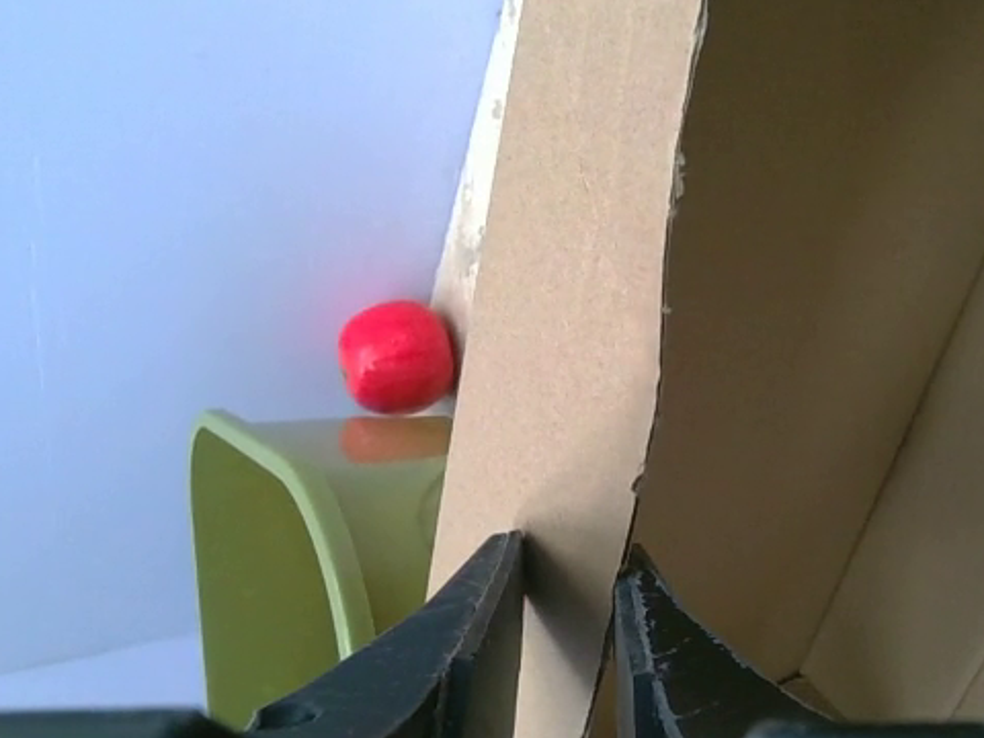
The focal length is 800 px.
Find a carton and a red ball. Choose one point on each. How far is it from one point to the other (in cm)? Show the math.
Carton: pixel (868, 300), depth ≈ 23.1 cm
Red ball: pixel (398, 353), depth ≈ 51.1 cm
Difference in the image plane ≈ 21.1 cm
Depth difference = 51.1 - 23.1 = 28.0 cm
Straight-line distance = √(difference in the image plane² + depth difference²) = √(21.1² + 28.0²) = 35.1 cm
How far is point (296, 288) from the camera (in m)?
0.517
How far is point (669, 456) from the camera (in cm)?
21.7
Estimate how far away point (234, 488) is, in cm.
48.1
